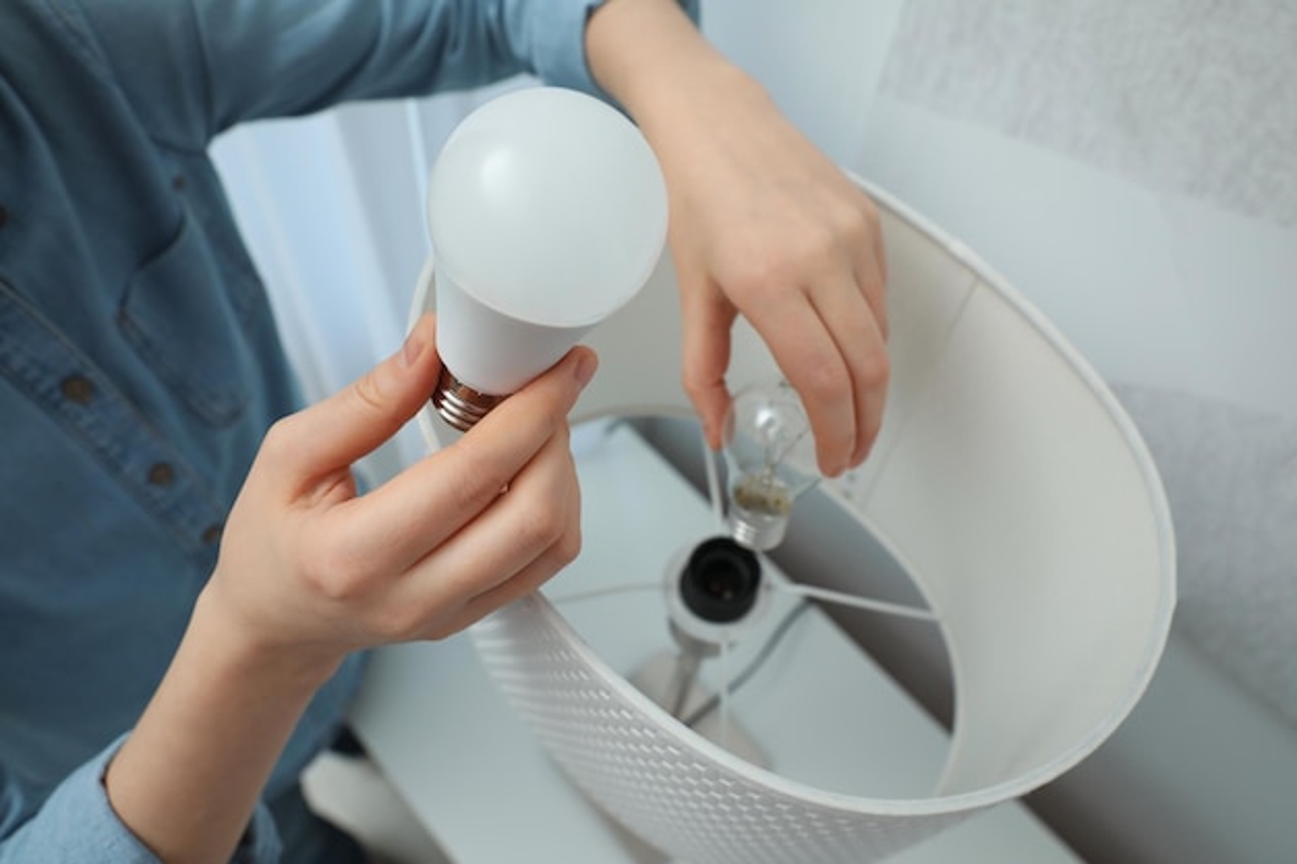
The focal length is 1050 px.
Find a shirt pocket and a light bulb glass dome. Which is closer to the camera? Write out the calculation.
Shirt pocket: pixel (197, 324), depth ≈ 55.1 cm
Light bulb glass dome: pixel (539, 233), depth ≈ 26.0 cm
Depths: 26.0 < 55.1
Closer to the camera: light bulb glass dome
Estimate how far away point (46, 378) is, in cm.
47.7
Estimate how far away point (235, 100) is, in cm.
53.0
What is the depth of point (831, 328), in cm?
40.1
